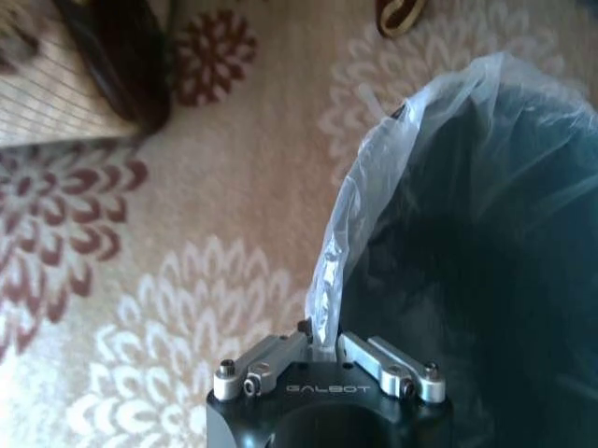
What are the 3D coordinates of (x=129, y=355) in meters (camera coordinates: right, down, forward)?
(-0.294, 0.163, 0.507)

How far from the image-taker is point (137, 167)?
0.62 metres

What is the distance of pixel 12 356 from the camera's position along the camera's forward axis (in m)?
0.54

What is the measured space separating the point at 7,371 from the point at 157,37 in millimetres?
540

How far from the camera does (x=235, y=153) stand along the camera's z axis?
1.939 feet

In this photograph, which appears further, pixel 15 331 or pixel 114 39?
pixel 15 331

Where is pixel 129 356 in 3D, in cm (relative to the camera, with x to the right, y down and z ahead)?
(-29.4, 16.4, 50.7)

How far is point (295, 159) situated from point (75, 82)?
1.163 feet

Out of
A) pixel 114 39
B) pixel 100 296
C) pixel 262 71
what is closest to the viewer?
pixel 114 39

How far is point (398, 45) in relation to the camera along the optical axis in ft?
1.97

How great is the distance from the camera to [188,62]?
2.234 ft

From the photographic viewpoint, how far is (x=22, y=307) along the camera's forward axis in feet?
1.86

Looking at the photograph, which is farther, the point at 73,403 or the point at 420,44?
the point at 420,44

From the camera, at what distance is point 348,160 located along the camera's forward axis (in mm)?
548

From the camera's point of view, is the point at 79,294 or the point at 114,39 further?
the point at 79,294

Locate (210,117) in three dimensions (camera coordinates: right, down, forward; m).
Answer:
(-0.192, -0.171, 0.626)

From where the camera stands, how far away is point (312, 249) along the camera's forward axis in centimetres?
51.2

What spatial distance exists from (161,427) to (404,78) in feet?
2.03

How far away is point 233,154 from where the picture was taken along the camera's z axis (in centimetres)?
59.1

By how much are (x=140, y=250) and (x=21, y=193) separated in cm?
33.1

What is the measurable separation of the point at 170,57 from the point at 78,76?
0.887 ft

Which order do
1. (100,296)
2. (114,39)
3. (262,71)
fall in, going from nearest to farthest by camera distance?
(114,39), (100,296), (262,71)

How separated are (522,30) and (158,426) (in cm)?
82.2
